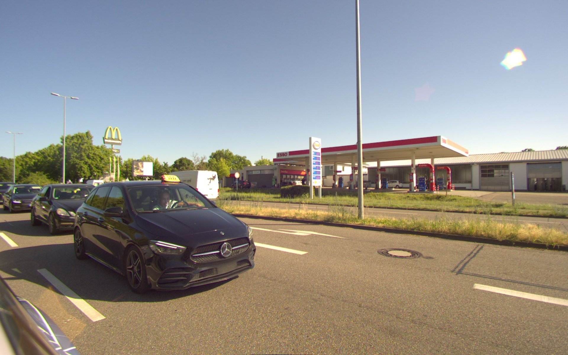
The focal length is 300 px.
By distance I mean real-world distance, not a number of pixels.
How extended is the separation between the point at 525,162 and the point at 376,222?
48664 mm

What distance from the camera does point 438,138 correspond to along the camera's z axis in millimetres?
30840

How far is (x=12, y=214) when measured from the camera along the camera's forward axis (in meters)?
15.3

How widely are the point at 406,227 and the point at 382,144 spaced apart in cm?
2822

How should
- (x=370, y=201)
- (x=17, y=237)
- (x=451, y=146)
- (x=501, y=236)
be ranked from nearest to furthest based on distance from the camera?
(x=501, y=236) < (x=17, y=237) < (x=370, y=201) < (x=451, y=146)

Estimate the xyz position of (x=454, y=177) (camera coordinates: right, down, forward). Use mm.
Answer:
(29794, 260, 50237)

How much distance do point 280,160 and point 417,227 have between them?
46341 mm

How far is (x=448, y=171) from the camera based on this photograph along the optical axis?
135ft

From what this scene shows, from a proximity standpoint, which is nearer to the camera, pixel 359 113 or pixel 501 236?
pixel 501 236

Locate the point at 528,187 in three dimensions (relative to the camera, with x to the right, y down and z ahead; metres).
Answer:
(37.16, 1.62, 44.01)

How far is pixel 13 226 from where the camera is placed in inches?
419

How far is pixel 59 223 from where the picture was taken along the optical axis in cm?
823

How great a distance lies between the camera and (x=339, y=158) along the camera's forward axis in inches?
1775

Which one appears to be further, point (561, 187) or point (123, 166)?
point (123, 166)

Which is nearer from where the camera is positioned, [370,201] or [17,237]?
[17,237]

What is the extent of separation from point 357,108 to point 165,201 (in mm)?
6792

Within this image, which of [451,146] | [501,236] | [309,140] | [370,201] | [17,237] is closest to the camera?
[501,236]

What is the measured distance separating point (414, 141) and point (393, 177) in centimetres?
2587

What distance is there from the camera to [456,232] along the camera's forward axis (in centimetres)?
759

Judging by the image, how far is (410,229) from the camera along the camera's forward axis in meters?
8.15

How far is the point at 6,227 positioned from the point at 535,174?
58.0m

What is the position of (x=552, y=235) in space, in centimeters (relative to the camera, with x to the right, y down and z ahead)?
(596, 125, 644)

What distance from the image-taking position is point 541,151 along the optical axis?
50732 millimetres
